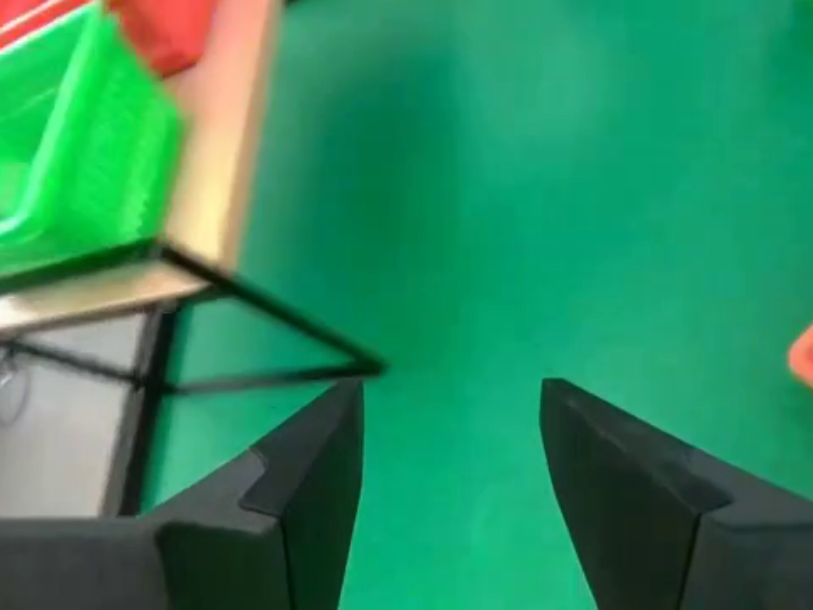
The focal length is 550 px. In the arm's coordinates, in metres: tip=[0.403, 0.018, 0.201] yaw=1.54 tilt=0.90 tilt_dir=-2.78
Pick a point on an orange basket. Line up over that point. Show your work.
Orange basket: at (166, 26)
Going straight down, the gripper lands at: (612, 513)
Error right in the image ≈ -0.165 m
Error up in the image ≈ 0.238 m
Image right, in the arm's axes = (cos(yaw), sin(yaw)) = (cos(1.54), sin(1.54)) = (0.031, 1.000)
Image up, in the arm's axes = (-sin(yaw), cos(yaw)) = (-1.000, 0.031)
Move = error right * image right + error up * image up = -0.165 * (0.031, 1.000) + 0.238 * (-1.000, 0.031) = (-0.243, -0.158) m
Goal = tip + move = (0.403, 0.018) + (-0.243, -0.158) = (0.160, -0.140) m
Length of the move = sqrt((-0.243)^2 + (-0.158)^2) = 0.290 m
Lined up already (within 0.02 m)? 0.290 >= 0.02, so no
